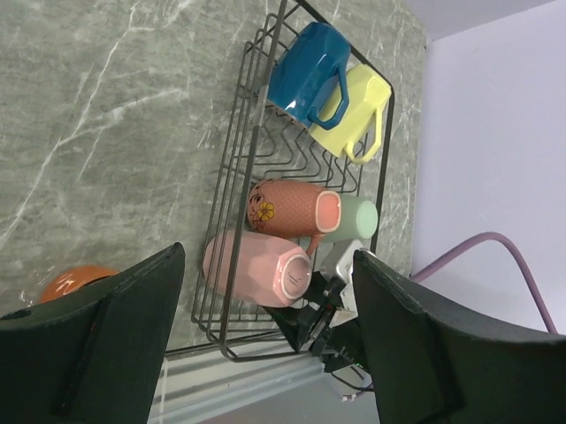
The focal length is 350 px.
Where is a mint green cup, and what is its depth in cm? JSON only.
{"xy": [358, 223], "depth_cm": 45.0}
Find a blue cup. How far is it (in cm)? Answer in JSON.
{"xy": [307, 72], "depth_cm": 40.0}
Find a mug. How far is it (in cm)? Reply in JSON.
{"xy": [368, 88], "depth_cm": 44.2}
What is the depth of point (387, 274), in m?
0.112
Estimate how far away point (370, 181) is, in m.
0.711
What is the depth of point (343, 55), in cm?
40.4
